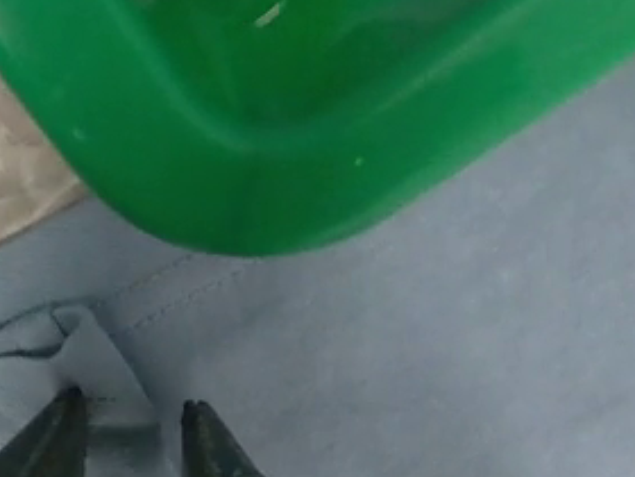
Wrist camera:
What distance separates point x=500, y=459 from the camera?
The camera is separated from point x=500, y=459 by 17.5 centimetres.

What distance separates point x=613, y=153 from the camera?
The camera is separated from point x=613, y=153 by 15.4 centimetres.

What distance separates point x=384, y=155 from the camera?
The camera is separated from point x=384, y=155 by 7.6 centimetres.

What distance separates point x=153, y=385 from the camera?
The camera is separated from point x=153, y=385 by 15.0 centimetres.

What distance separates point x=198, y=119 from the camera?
The camera is separated from point x=198, y=119 by 7.1 centimetres.

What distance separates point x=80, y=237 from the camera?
The camera is separated from point x=80, y=237 by 13.6 centimetres.

